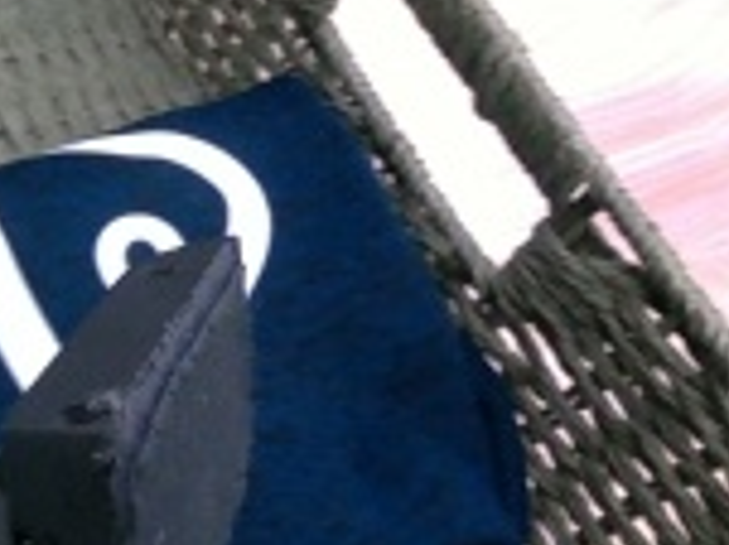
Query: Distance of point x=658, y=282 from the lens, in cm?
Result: 20.0
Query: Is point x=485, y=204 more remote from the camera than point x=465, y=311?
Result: yes
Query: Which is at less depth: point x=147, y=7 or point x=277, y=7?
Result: point x=277, y=7
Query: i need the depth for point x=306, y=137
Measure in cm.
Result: 25.3
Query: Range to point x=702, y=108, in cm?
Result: 45.0
